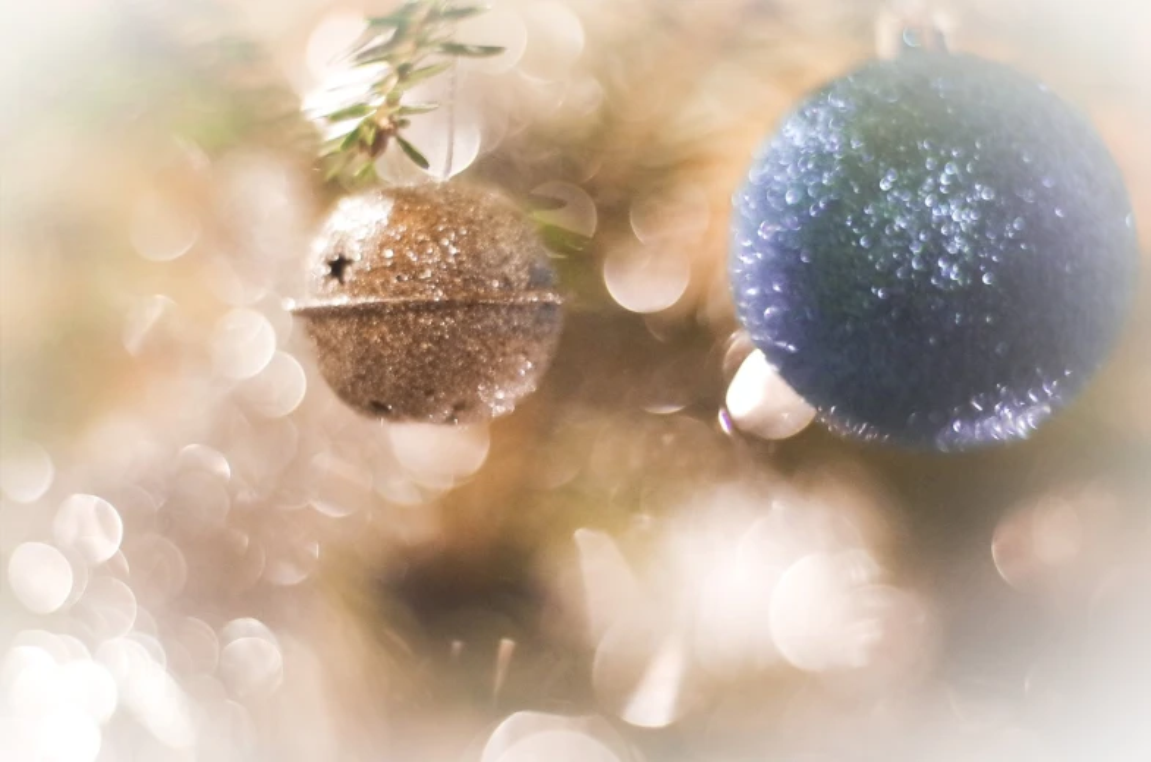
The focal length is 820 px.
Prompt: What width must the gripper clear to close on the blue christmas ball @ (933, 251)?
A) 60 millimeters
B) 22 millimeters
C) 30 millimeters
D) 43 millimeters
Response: A

